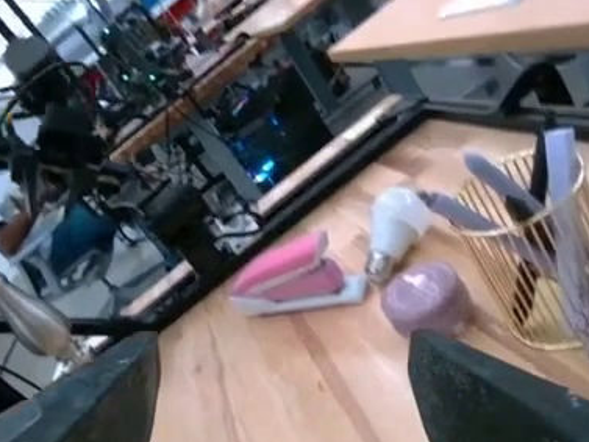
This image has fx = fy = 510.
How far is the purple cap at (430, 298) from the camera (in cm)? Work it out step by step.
Real span ≈ 6.4 cm
Opposite edges: (381, 298), (469, 298)
Span in pixels = 469 - 381 = 88 px
Depth = focal length * real span / span in pixels = 510 * 6.4 / 88 = 37.1 cm
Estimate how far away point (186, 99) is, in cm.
206.6
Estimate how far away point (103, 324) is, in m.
0.71
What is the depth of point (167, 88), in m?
2.13
